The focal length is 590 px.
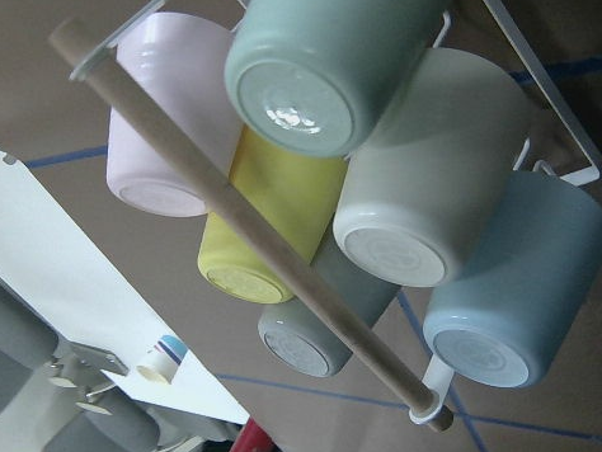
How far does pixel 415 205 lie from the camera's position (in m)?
0.22

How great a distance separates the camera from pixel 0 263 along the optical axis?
127.9 centimetres

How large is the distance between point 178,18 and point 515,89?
0.16 meters

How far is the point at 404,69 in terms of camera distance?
213 millimetres

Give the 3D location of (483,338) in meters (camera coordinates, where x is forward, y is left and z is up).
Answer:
(0.247, -0.077, -0.048)

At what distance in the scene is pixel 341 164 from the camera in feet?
1.11

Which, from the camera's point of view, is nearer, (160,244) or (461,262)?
(461,262)

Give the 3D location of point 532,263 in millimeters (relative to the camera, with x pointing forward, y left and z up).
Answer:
(251, -100, -16)

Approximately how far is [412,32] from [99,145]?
0.44 meters

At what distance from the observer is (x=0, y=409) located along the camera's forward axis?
2302mm

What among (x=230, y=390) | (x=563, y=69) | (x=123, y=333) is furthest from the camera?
(x=123, y=333)

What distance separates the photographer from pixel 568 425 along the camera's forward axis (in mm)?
562

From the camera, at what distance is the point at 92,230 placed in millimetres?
723

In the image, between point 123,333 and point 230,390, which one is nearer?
point 230,390

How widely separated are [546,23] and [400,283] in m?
0.16

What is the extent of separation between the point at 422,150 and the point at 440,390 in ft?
0.43

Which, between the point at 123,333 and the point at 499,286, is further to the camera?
the point at 123,333

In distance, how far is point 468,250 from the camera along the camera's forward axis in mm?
234

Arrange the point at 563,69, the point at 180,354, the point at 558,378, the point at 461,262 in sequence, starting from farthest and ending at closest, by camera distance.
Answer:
the point at 180,354 > the point at 558,378 > the point at 563,69 > the point at 461,262

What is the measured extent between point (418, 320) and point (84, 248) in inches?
26.42

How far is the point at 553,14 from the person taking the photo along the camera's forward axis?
306 mm

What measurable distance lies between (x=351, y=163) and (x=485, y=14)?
135mm

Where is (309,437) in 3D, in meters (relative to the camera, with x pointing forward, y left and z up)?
(0.903, -0.013, -0.329)
